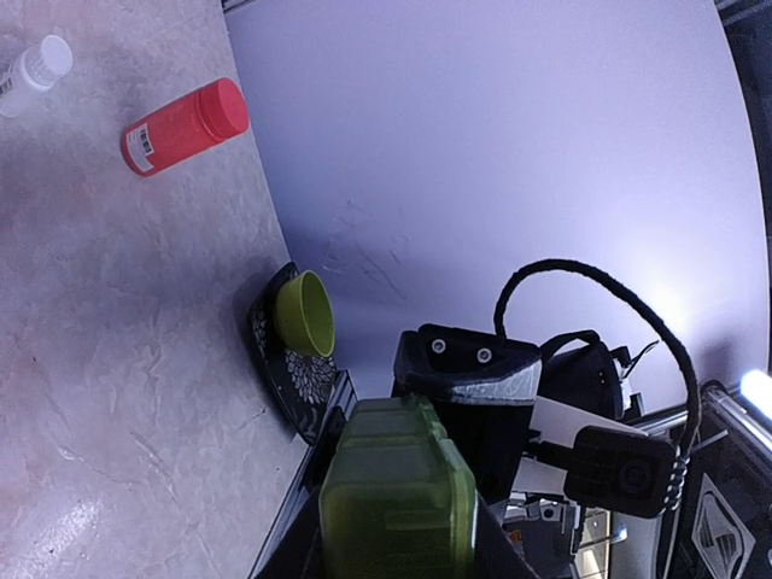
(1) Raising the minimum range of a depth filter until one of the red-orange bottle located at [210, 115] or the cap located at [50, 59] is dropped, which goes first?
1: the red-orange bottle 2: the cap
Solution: 2
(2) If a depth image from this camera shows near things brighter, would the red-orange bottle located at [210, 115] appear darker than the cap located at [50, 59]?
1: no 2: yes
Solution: 2
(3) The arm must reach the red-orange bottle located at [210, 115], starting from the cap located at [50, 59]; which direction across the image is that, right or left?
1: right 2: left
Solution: 1
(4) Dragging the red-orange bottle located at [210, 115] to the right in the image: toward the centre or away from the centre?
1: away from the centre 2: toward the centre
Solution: 2
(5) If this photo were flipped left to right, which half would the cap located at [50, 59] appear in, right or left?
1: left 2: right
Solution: 2
